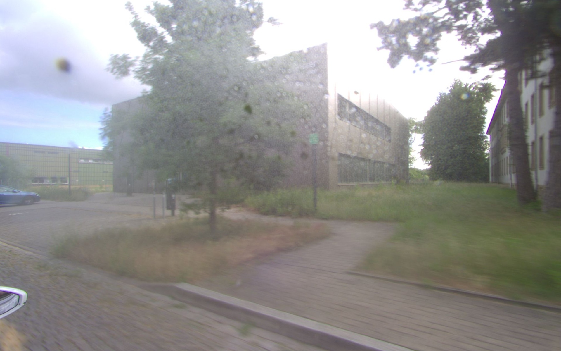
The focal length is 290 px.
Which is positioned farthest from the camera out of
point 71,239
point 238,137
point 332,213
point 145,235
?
point 332,213

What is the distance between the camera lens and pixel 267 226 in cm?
841

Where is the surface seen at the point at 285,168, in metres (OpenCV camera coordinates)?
(0.13, -0.36, 8.65)

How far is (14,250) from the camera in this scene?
22.8 feet

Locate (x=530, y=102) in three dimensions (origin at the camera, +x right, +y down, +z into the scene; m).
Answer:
(20.16, -6.06, 23.18)

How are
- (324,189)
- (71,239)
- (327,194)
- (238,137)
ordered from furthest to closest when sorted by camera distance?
1. (324,189)
2. (327,194)
3. (71,239)
4. (238,137)

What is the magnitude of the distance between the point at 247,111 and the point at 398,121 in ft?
120

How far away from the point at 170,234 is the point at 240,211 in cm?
621

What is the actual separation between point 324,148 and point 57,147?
269 feet

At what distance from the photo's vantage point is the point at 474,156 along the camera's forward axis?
42.5 metres

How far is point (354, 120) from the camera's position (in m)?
23.5

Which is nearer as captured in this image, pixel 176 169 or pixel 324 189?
pixel 176 169

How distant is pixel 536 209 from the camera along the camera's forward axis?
32.7 feet

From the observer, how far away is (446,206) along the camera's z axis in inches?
507

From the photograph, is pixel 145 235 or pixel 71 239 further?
pixel 145 235

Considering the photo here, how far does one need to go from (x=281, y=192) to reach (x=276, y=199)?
2335 millimetres

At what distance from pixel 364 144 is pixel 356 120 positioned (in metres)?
2.30

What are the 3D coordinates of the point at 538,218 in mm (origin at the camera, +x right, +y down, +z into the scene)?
(7263, 1009, 8083)

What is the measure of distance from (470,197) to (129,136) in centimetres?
1798

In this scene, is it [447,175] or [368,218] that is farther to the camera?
[447,175]

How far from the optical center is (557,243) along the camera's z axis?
4.02 metres

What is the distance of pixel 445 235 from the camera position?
534 cm

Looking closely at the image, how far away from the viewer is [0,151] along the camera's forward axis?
65.0 metres
